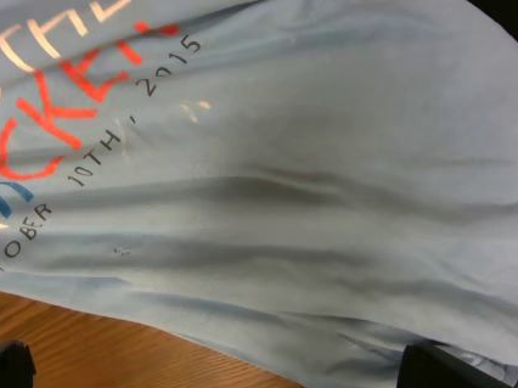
State the distance between the gripper fingertips and the fabric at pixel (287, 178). I need it in meters. Tell me briefly.

Around 0.215 meters, I'd say.

